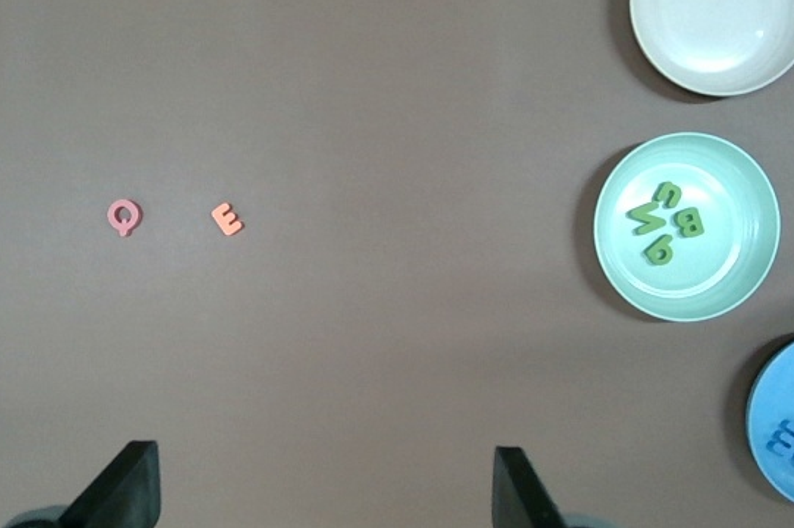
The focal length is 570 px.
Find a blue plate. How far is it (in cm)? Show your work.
Pixel: (787, 412)
Endpoints: (787, 346), (787, 497)
Span in the image = 497 - 346 = 151 px
Physical span ≈ 16.3 cm
Distance from the camera = focal length × physical span / span in the image = 570 × 16.3 / 151 = 61.5 cm
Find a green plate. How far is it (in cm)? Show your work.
Pixel: (686, 222)
Endpoints: (687, 132), (687, 320)
Span in the image = 320 - 132 = 188 px
Physical span ≈ 19.8 cm
Distance from the camera = focal length × physical span / span in the image = 570 × 19.8 / 188 = 60.0 cm
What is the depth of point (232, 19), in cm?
60.9
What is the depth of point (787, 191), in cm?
61.8
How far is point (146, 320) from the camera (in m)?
0.614
